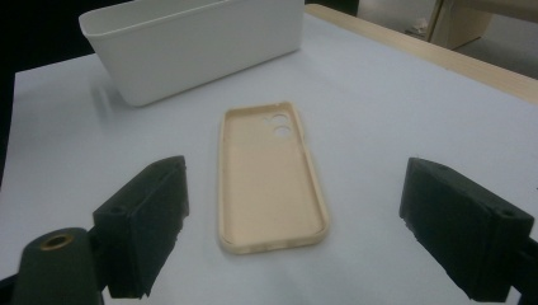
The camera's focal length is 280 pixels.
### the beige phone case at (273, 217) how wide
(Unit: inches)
3.3

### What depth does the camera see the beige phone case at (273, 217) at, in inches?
8.5

